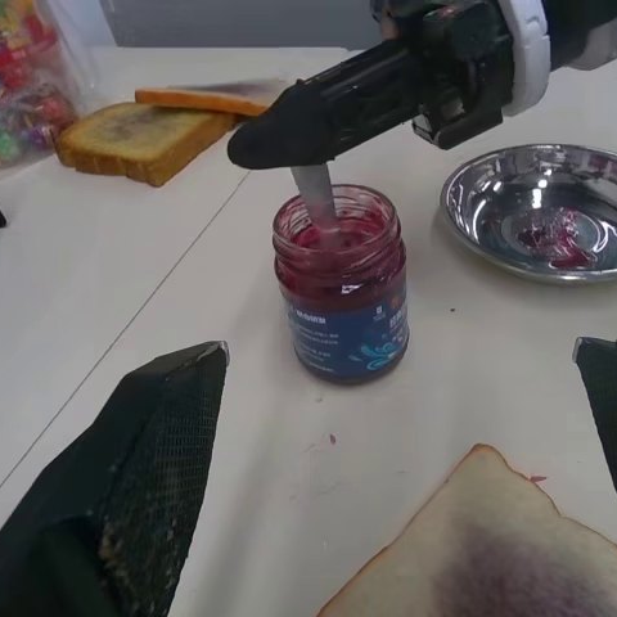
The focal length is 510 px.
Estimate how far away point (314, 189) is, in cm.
20.9
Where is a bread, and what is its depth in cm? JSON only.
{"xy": [139, 142], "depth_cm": 41.6}
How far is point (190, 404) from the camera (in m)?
0.081
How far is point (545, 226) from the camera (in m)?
0.315
